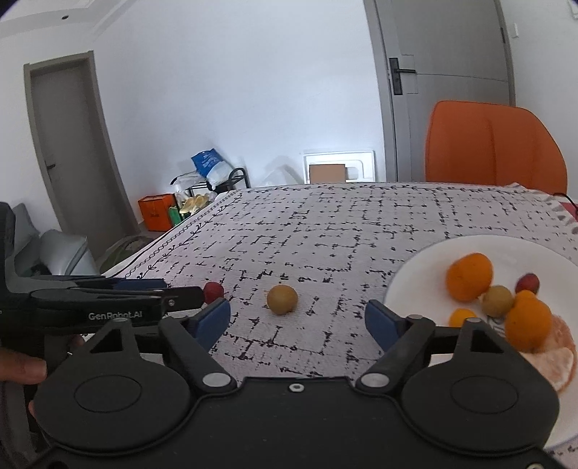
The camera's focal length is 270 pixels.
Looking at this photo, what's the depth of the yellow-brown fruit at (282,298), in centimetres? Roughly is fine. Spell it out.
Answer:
twenty-three centimetres
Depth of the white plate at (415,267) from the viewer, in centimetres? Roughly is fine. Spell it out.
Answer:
twenty centimetres
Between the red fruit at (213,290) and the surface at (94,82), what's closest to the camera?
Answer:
the red fruit at (213,290)
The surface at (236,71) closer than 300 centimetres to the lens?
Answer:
yes
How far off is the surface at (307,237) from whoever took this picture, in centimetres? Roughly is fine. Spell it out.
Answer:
thirty-four centimetres
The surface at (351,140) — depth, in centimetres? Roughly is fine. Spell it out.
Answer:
one hundred fifty-nine centimetres
